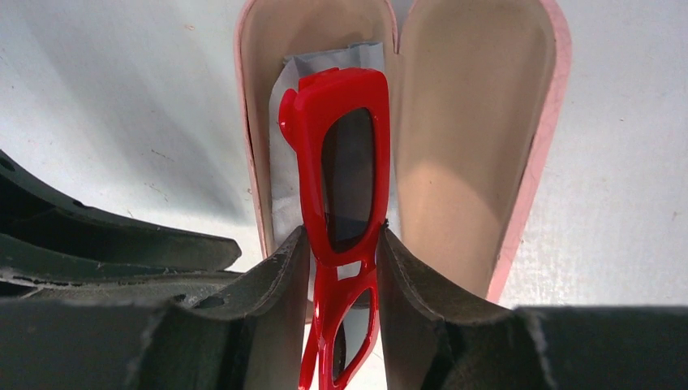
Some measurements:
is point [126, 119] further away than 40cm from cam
no
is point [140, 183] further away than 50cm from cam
no
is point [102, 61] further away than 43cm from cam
no
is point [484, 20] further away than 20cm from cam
no
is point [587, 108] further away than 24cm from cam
no
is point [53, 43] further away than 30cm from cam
no
